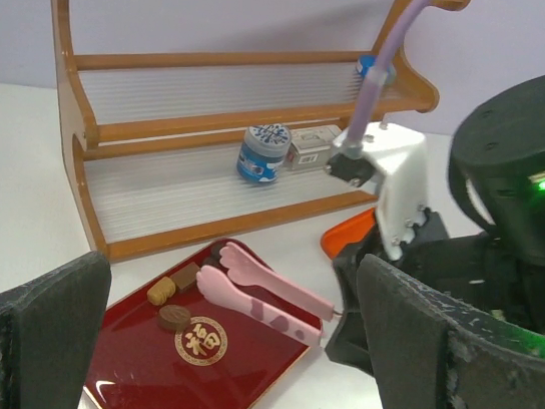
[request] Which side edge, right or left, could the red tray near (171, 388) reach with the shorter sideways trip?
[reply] left
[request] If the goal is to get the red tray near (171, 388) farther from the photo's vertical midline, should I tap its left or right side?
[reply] right
